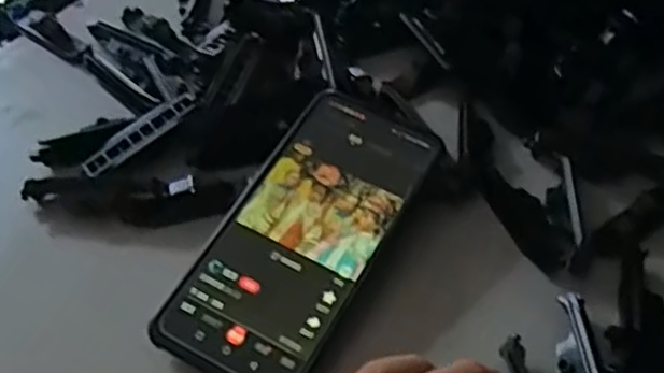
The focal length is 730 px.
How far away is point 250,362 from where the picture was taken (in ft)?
1.11

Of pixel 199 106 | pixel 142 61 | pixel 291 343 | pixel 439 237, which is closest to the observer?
pixel 291 343

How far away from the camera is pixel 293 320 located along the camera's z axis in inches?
13.60

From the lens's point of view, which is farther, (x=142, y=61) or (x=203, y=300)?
(x=142, y=61)

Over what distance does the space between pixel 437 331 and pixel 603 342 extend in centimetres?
7.8

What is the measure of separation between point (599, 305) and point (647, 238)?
0.175 ft

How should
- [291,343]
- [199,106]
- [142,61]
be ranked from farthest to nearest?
[142,61], [199,106], [291,343]

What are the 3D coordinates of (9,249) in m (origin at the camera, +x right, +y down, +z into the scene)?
(-0.177, 0.035, 0.411)

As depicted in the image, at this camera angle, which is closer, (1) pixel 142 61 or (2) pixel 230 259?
(2) pixel 230 259

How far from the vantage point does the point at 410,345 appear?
1.149ft

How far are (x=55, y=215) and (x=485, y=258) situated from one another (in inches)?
9.50

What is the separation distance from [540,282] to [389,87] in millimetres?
164

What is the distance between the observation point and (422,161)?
388 millimetres

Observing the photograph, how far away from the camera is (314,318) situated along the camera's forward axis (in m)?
0.34

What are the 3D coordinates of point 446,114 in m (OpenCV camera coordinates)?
(0.071, -0.045, 0.450)

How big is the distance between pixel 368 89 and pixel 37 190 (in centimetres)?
20.4

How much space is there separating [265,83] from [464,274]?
0.567ft

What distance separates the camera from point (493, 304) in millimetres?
364

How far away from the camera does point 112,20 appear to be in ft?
1.73

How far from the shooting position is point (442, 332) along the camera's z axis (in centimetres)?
35.5

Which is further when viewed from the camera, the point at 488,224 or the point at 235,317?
the point at 488,224

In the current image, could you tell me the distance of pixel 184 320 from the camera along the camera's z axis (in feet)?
1.14

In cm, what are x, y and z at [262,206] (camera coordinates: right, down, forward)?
(-3.6, 1.1, 37.9)
